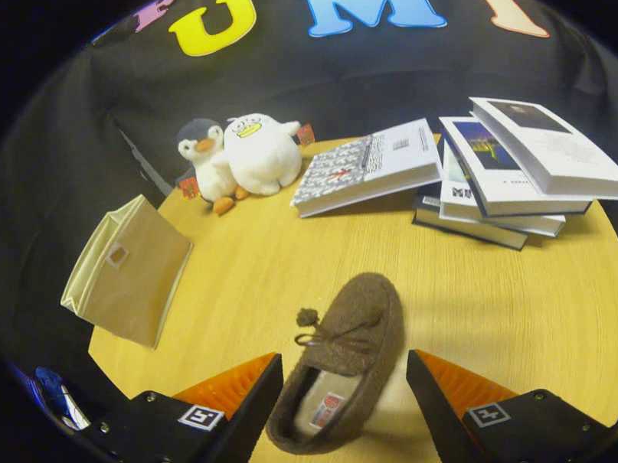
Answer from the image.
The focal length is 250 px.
Distance of the spot at pixel <224, 391> from the lens? In cm, please. Answer: Approximately 8.9cm.
The spot at pixel <214, 266> or the spot at pixel <219, 327>: which one is farther away from the camera? Answer: The spot at pixel <214, 266>.
Tell me the distance from the viewpoint to the patterned hardcover book at <369, 168>. In cm, please. Answer: Approximately 35.5cm.
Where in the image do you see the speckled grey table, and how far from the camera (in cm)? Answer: I can't see the speckled grey table here.
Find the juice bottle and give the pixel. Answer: I don't see any juice bottle in this image.
